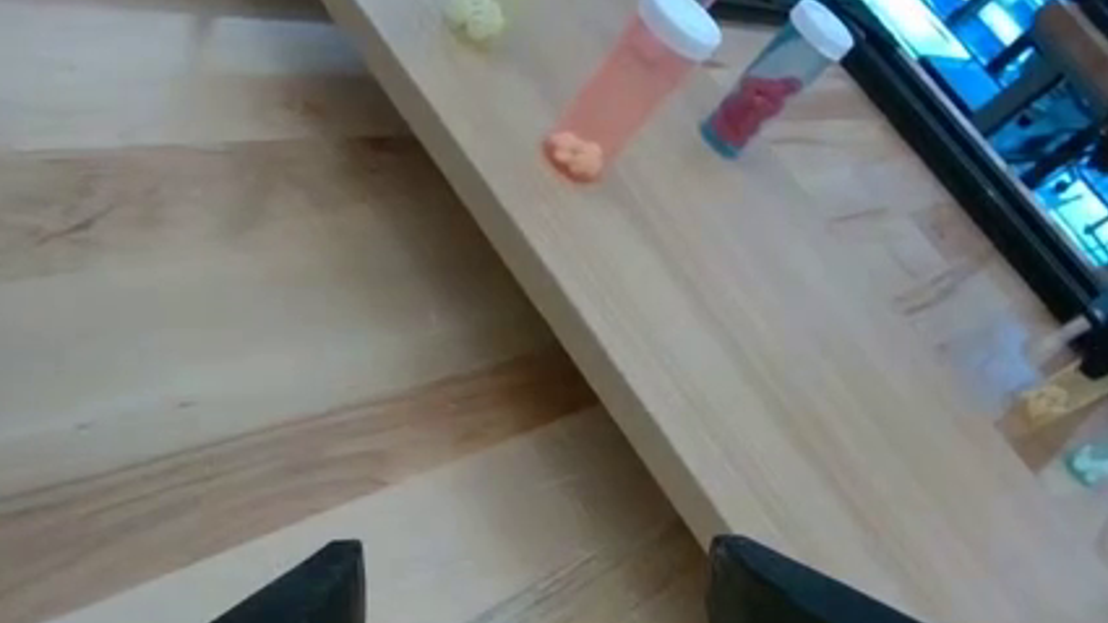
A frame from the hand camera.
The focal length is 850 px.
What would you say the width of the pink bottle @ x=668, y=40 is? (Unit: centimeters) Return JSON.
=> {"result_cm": 2.3}
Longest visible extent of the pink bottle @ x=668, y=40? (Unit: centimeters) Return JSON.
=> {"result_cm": 6.5}
